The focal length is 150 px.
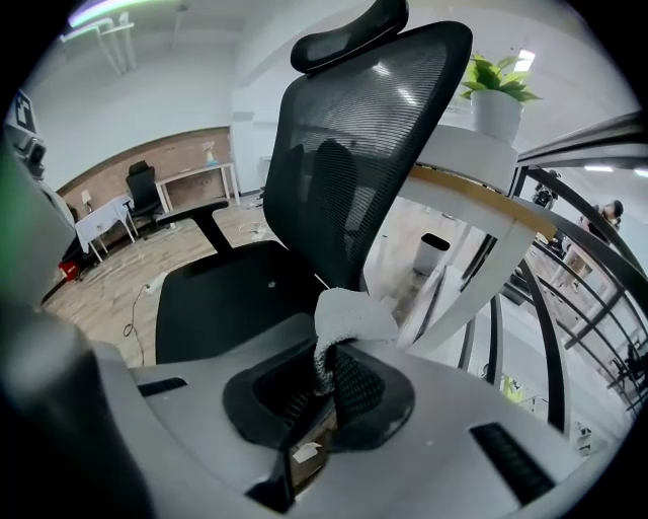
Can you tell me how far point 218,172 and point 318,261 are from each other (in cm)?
331.6

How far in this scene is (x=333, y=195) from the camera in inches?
9.86

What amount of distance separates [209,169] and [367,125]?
2.571 m

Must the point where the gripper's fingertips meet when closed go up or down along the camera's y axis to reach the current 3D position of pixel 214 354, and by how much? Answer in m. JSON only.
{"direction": "down", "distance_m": 0.135}

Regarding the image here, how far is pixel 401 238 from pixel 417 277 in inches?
24.14

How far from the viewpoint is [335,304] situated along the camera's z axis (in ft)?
0.378

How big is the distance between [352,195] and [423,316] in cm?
94.7

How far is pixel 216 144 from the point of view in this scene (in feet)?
6.683

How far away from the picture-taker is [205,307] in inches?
12.66

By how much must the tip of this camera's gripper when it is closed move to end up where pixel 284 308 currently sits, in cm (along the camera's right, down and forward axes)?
(-8.9, 5.8, 23.8)

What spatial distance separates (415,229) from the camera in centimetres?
179.4

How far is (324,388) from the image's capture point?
0.093m

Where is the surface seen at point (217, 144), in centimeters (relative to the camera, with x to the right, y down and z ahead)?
(-197.4, -214.9, 205.0)

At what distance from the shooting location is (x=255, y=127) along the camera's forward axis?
2.265 m

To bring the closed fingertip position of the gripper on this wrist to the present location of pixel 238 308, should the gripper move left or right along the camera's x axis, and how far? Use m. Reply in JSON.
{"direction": "left", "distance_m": 0.202}

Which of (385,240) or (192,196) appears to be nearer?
(385,240)

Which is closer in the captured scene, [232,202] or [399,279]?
[399,279]

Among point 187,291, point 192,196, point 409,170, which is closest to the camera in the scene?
point 409,170

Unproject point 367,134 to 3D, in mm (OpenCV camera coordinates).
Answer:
(62, -186, 181)

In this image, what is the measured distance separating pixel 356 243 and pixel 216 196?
341.9cm

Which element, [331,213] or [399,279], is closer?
[331,213]

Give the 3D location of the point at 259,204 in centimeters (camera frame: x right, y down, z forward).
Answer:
(-105.2, -92.6, 228.0)

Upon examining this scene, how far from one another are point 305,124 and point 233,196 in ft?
10.721

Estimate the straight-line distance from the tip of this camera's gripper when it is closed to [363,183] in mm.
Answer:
198

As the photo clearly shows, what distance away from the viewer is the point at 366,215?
0.204 meters

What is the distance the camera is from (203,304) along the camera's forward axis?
1.071 feet

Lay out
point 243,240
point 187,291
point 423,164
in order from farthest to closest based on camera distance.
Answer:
point 243,240 > point 187,291 > point 423,164
